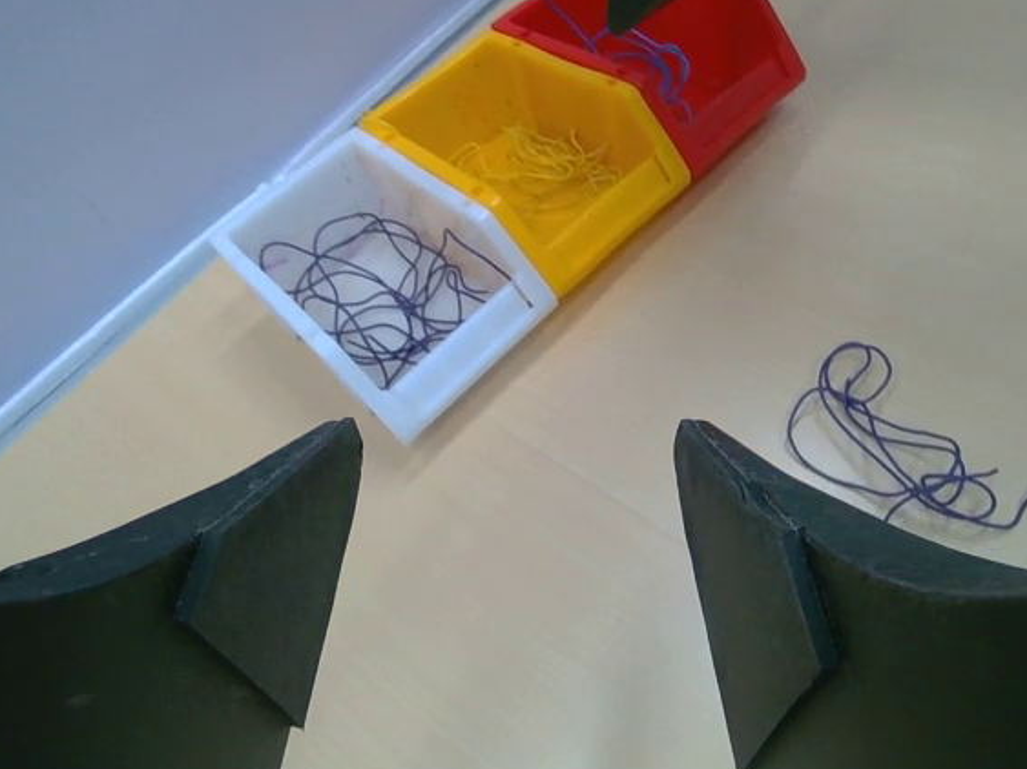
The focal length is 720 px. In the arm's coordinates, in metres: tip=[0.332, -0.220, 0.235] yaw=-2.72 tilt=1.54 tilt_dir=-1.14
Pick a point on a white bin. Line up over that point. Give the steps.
White bin: pixel (455, 379)
Spot straight below the gripper: (644, 677)
Offset right in the image ≈ -0.085 m
Offset up in the image ≈ 0.149 m
Image right, in the arm's axes = (cos(yaw), sin(yaw)) = (cos(-2.72), sin(-2.72)) = (-0.912, -0.409)
Image up, in the arm's axes = (-sin(yaw), cos(yaw)) = (0.409, -0.912)
Move = offset right · image right + offset up · image up = -0.085 · (-0.912, -0.409) + 0.149 · (0.409, -0.912) = (0.138, -0.101) m
Target = tip + move = (0.332, -0.220) + (0.138, -0.101) = (0.470, -0.321) m
Length of the move = √(0.138² + (-0.101)²) = 0.171 m
Lined up before moving (within 0.02 m)? 0.171 ≥ 0.02, so no
